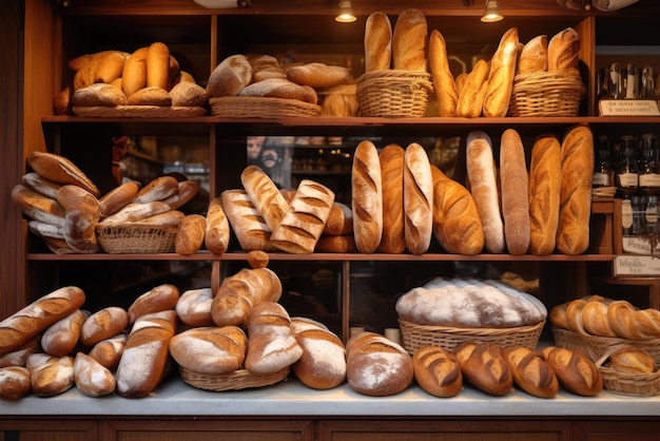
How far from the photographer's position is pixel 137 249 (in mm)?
2332

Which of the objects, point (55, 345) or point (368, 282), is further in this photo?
point (368, 282)

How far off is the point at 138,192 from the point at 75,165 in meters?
0.39

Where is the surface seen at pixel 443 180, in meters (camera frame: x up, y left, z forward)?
(0.17, -0.50, 2.48)

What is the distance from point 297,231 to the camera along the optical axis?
2.30 meters

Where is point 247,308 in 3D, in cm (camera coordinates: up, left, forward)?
(-33, 31, 211)

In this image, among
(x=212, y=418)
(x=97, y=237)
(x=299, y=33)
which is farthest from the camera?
(x=299, y=33)

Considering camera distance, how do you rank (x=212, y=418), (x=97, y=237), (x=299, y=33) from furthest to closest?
(x=299, y=33), (x=97, y=237), (x=212, y=418)

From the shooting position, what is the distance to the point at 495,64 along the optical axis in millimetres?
2414

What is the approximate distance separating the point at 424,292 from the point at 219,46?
1.39m

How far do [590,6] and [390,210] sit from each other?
1.23 meters

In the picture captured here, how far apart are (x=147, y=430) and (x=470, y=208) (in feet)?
4.91

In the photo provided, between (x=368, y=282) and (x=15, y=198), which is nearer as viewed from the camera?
(x=15, y=198)

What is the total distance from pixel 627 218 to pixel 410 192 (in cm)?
93

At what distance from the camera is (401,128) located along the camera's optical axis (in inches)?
100

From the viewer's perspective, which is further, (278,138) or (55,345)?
(278,138)

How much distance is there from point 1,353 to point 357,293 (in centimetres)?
157

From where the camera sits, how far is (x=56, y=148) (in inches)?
99.3

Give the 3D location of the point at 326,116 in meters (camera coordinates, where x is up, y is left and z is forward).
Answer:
(0.46, 0.02, 2.51)

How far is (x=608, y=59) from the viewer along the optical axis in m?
2.85

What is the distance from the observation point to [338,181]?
2891 millimetres

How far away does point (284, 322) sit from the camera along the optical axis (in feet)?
6.72

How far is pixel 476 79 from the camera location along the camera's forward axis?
2.44m
